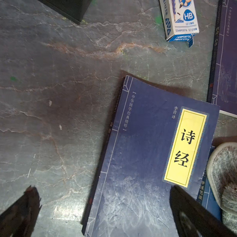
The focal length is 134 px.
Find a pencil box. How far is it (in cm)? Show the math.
Position in the image: (181, 18)
Opposite edges: (164, 25), (197, 19)
Span in the image = √((197 - 164)² + (25 - 19)²) = 34 px
True span ≈ 5.2 cm
Depth = focal length × true span / span in the image = 134 × 5.2 / 34 = 20.5 cm
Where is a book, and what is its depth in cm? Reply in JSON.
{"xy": [142, 164], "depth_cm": 17.6}
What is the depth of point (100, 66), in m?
0.17
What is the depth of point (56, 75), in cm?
16.0
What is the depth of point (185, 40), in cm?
20.7
